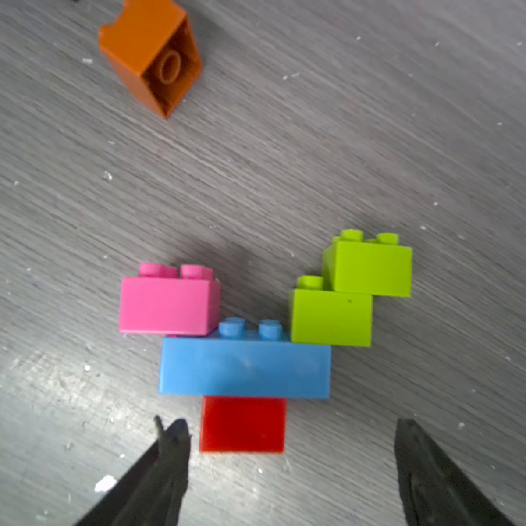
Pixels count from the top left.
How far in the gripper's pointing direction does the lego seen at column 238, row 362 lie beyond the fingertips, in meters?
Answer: 0.021
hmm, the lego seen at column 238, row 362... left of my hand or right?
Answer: left
